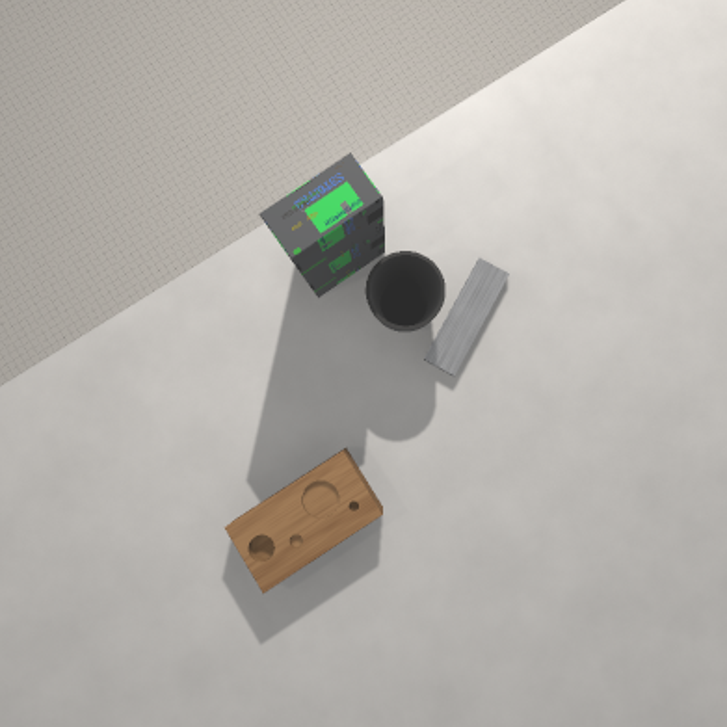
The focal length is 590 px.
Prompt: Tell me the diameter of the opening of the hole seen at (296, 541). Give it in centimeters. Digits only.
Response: 1.1

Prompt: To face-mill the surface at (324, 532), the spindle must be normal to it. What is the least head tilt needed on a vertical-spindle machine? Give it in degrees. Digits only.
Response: 0

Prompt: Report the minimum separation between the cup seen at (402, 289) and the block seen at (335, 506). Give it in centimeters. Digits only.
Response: 10.4

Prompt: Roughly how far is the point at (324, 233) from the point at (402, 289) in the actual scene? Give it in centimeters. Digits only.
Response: 15.0

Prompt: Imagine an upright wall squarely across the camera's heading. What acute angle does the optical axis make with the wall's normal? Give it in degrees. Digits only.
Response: 86

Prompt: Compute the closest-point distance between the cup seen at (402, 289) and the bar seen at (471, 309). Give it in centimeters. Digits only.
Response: 1.4

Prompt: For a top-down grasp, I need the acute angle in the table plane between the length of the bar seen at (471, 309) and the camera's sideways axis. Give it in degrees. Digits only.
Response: 61

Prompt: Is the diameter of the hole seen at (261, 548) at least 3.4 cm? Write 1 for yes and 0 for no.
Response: 0

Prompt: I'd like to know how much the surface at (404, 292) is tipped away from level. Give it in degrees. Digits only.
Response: 1

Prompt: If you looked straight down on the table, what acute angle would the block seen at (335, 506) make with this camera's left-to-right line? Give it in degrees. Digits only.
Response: 32

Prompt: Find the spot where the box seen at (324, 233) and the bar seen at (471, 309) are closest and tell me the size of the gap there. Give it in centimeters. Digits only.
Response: 7.5

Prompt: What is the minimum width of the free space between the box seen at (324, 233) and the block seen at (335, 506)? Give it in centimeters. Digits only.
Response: 13.2

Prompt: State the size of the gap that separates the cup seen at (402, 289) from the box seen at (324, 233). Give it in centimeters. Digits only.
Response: 1.7

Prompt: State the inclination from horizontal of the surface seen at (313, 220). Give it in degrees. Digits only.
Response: 0

